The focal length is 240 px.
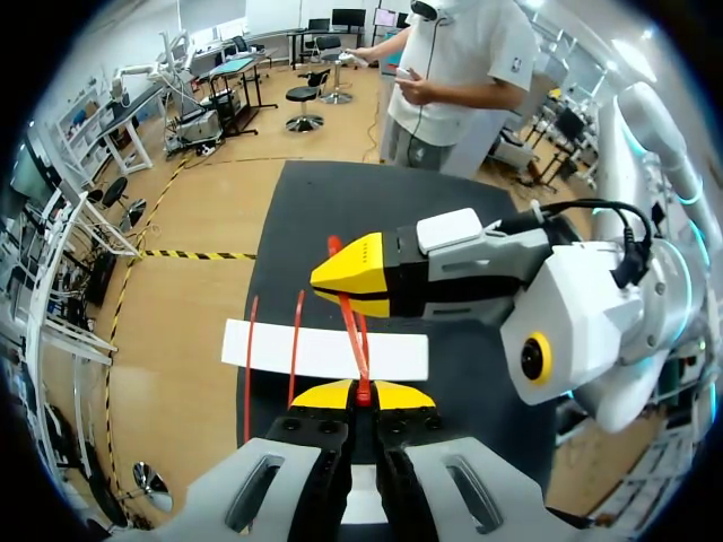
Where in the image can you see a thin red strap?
(358, 340)

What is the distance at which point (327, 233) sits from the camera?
19.32 inches

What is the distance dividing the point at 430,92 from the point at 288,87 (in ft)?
10.151

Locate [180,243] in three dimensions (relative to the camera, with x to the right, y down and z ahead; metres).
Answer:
(-1.279, -0.247, 1.260)

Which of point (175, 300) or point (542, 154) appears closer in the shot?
point (175, 300)

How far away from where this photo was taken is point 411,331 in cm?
42.6

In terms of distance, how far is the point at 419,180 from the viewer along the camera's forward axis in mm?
594

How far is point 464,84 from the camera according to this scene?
1.402ft

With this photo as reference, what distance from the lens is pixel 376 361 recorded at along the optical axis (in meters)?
0.293

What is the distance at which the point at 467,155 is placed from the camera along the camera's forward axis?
1.500m

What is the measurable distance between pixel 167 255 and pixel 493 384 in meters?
1.847

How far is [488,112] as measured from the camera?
1.115 m

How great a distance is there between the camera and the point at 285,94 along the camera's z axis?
87.38 inches

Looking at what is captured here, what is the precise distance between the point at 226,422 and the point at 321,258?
3.528 feet

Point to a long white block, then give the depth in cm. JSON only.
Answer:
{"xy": [272, 349], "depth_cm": 28.2}

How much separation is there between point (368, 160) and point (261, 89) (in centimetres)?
231.9

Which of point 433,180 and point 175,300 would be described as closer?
point 433,180

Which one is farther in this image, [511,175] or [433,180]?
[511,175]

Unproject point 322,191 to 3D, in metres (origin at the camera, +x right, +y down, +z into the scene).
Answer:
(-0.106, -0.210, 0.538)
